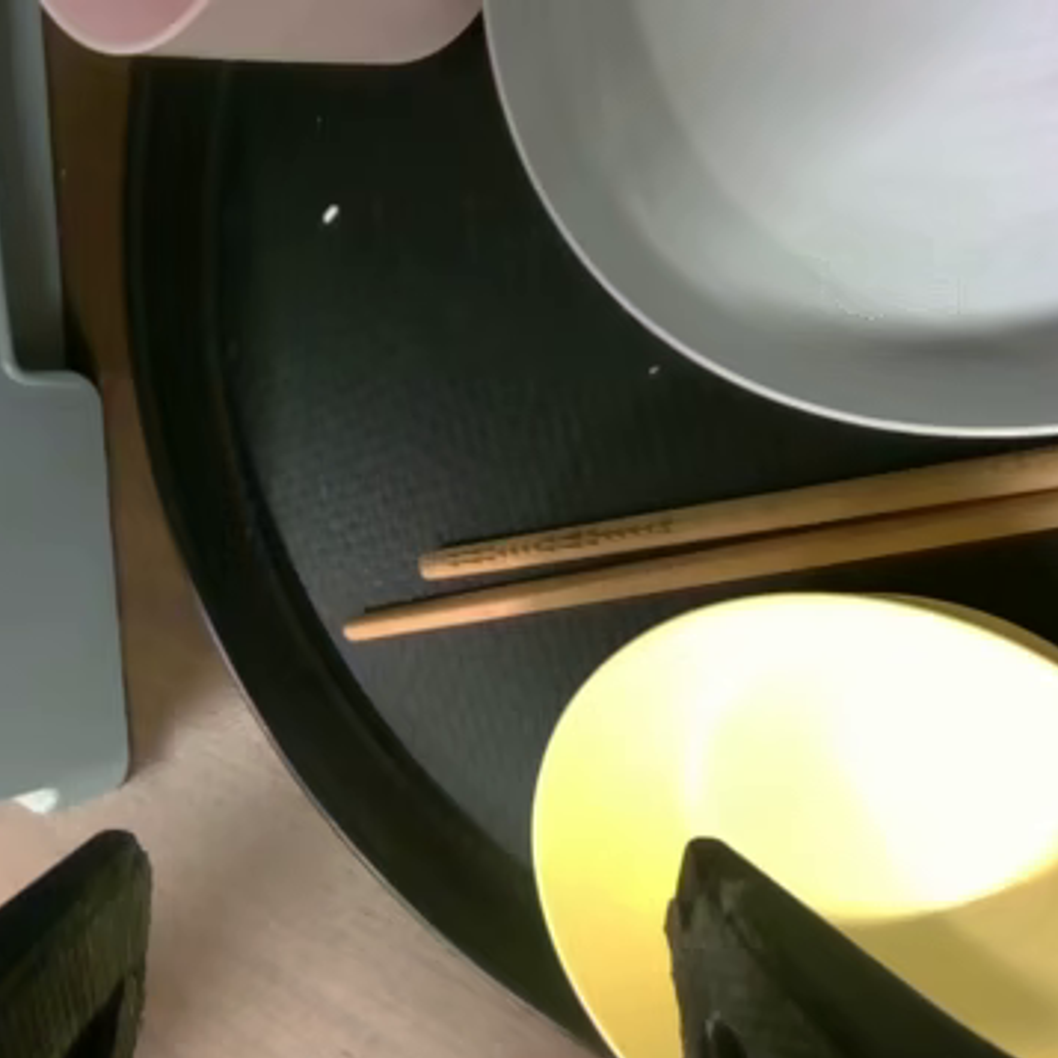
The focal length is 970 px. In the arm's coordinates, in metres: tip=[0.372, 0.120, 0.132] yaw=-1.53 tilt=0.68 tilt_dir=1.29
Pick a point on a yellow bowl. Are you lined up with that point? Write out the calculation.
Yellow bowl: at (863, 736)
Where the gripper would land if it went straight down: (742, 628)
Gap right in the picture ≈ 0.016 m
Gap up in the picture ≈ -0.030 m
Picture right, in the arm's axes = (cos(yaw), sin(yaw)) = (cos(-1.53), sin(-1.53)) = (0.041, -0.999)
Picture up, in the arm's axes = (-sin(yaw), cos(yaw)) = (0.999, 0.041)
Move = gap right × picture right + gap up × picture up = 0.016 × (0.041, -0.999) + (-0.030) × (0.999, 0.041) = (-0.029, -0.017) m
New position = tip + move = (0.372, 0.120) + (-0.029, -0.017) = (0.343, 0.103) m
Length of the move = √((-0.029)² + (-0.017)²) = 0.034 m
Lined up (within 0.02 m)? 0.034 ≥ 0.02, so no
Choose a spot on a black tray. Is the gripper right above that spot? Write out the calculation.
Black tray: at (416, 398)
Where the gripper would land if it went straight down: (742, 628)
Gap right in the picture ≈ -0.102 m
Gap up in the picture ≈ 0.032 m
Picture right, in the arm's axes = (cos(yaw), sin(yaw)) = (cos(-1.53), sin(-1.53)) = (0.041, -0.999)
Picture up, in the arm's axes = (-sin(yaw), cos(yaw)) = (0.999, 0.041)
Move = gap right × picture right + gap up × picture up = -0.102 × (0.041, -0.999) + 0.032 × (0.999, 0.041) = (0.028, 0.103) m
New position = tip + move = (0.372, 0.120) + (0.028, 0.103) = (0.400, 0.223) m
Length of the move = √(0.028² + 0.103²) = 0.107 m
Lined up (within 0.02 m)? 0.107 ≥ 0.02, so no
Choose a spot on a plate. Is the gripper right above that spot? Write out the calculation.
Plate: at (976, 217)
Where the gripper would land if it went straight down: (742, 628)
Gap right in the picture ≈ 0.024 m
Gap up in the picture ≈ 0.071 m
Picture right, in the arm's axes = (cos(yaw), sin(yaw)) = (cos(-1.53), sin(-1.53)) = (0.041, -0.999)
Picture up, in the arm's axes = (-sin(yaw), cos(yaw)) = (0.999, 0.041)
Move = gap right × picture right + gap up × picture up = 0.024 × (0.041, -0.999) + 0.071 × (0.999, 0.041) = (0.072, -0.021) m
New position = tip + move = (0.372, 0.120) + (0.072, -0.021) = (0.444, 0.099) m
Length of the move = √(0.072² + (-0.021)²) = 0.075 m
Lined up (within 0.02 m)? 0.075 ≥ 0.02, so no
